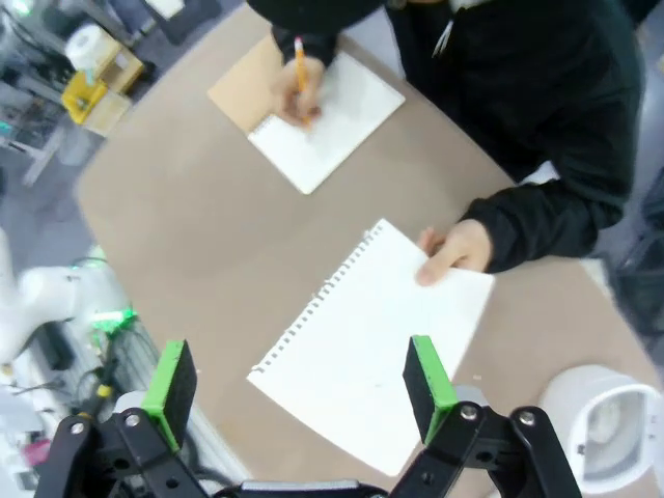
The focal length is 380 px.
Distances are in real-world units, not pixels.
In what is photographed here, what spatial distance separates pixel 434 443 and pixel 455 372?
43.4 centimetres

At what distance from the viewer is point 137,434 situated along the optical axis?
0.270 feet

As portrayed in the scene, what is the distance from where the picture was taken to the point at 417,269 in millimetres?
373

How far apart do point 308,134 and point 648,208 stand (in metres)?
1.421

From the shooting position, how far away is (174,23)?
1.669 metres

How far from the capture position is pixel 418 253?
0.380m

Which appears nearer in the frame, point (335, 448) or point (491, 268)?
point (491, 268)

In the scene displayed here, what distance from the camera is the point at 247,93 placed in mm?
586

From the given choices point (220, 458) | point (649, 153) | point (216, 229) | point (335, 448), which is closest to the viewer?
point (335, 448)

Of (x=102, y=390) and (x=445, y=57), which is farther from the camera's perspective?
(x=102, y=390)

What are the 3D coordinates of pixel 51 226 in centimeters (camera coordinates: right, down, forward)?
(-172.1, -19.3, 185.9)

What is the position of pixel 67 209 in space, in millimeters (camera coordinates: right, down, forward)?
(-1556, -290, 1831)

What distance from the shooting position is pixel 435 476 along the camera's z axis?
73 millimetres

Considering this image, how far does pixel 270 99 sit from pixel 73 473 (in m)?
0.598

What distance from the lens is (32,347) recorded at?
0.801m

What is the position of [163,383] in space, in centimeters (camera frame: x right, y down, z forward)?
(-5.3, 3.9, 10.6)

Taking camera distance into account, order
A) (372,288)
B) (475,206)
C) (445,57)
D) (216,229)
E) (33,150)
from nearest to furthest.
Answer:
(372,288), (475,206), (445,57), (216,229), (33,150)

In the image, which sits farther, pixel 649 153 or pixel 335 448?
pixel 649 153

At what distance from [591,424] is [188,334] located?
63.3 centimetres

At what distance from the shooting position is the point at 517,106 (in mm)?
412

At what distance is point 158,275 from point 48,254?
190.4cm

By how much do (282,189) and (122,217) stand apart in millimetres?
326

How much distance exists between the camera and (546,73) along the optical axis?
33.9cm
